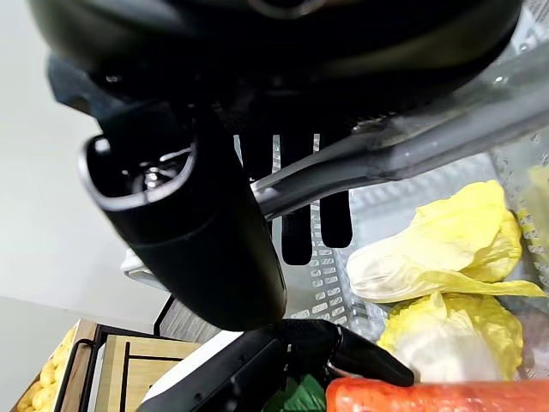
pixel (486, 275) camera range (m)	0.206
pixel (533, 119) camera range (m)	0.062
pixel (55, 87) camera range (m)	0.051
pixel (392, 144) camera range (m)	0.073
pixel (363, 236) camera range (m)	0.351
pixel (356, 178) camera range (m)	0.082
